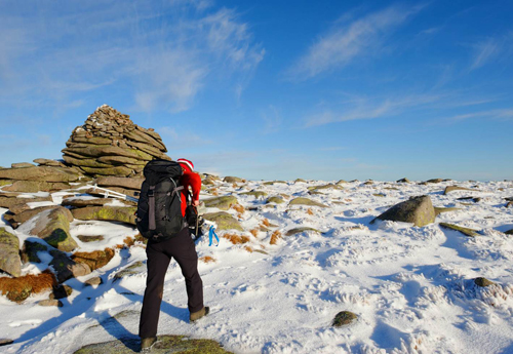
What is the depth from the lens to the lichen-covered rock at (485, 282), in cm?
560.5
